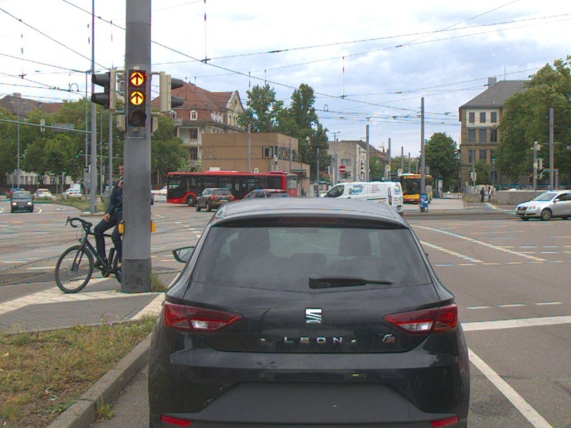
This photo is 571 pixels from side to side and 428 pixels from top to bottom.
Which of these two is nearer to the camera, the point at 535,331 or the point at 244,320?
the point at 244,320

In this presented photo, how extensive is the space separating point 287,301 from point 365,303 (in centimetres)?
40

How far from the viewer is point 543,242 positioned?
26.8 meters

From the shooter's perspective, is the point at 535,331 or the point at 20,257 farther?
the point at 20,257

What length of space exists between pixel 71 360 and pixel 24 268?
1156 cm

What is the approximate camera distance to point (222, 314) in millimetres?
4265

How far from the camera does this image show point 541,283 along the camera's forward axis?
1530 cm

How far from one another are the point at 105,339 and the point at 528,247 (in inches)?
737

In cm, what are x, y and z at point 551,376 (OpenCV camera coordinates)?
(226, 131, 731)

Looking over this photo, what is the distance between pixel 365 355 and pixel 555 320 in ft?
23.2

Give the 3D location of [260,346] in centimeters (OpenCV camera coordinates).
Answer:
(-12, 61, 419)

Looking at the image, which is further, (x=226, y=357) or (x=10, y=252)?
(x=10, y=252)

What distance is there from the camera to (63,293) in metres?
13.1

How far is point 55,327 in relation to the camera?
31.8 ft

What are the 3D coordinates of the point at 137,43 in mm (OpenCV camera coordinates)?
(-2197, -2416, 12872)

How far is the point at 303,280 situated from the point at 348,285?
0.25m

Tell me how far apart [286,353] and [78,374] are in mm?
2929

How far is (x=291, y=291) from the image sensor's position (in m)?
4.23

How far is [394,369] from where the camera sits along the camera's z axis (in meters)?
4.22

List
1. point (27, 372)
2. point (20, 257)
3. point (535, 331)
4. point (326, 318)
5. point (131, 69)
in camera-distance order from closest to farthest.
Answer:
1. point (326, 318)
2. point (27, 372)
3. point (535, 331)
4. point (131, 69)
5. point (20, 257)

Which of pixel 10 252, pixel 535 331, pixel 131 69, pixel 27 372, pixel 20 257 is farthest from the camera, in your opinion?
pixel 10 252

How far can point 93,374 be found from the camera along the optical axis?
6748mm

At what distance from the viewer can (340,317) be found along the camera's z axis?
13.7 ft
